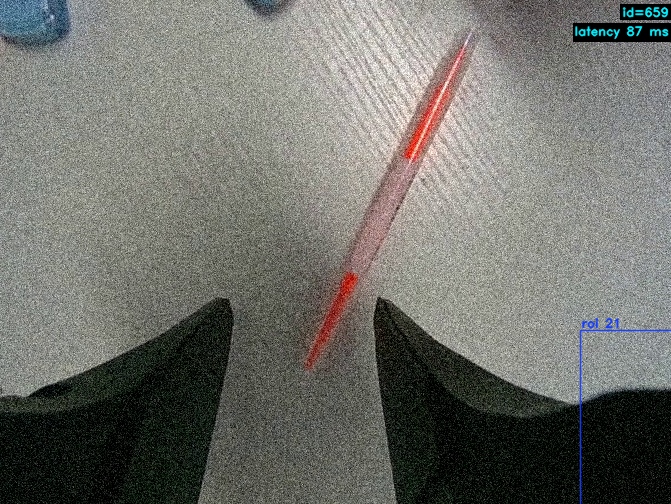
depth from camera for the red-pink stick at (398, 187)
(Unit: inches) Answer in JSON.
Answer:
{"answer_in": 6.8}
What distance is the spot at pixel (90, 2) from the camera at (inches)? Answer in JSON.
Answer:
{"answer_in": 6.6}
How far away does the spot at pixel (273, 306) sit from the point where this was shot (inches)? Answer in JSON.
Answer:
{"answer_in": 7.4}
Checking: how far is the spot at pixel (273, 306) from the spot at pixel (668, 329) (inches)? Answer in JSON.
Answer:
{"answer_in": 6.4}
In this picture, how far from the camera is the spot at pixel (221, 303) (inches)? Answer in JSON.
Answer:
{"answer_in": 5.5}
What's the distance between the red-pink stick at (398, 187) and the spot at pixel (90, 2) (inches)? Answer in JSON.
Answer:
{"answer_in": 5.3}
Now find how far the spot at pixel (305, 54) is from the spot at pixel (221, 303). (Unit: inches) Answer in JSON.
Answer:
{"answer_in": 3.9}
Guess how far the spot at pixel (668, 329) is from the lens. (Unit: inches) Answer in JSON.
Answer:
{"answer_in": 7.4}
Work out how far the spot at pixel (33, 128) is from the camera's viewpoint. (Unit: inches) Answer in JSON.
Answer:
{"answer_in": 6.9}
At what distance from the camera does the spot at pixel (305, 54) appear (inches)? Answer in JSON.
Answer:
{"answer_in": 6.7}
